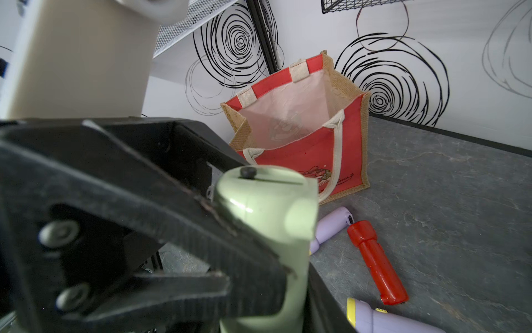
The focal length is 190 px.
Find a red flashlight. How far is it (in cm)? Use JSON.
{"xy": [363, 235], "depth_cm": 33.5}
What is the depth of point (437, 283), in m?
0.293
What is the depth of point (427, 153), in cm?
42.6
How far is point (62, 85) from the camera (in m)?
0.068
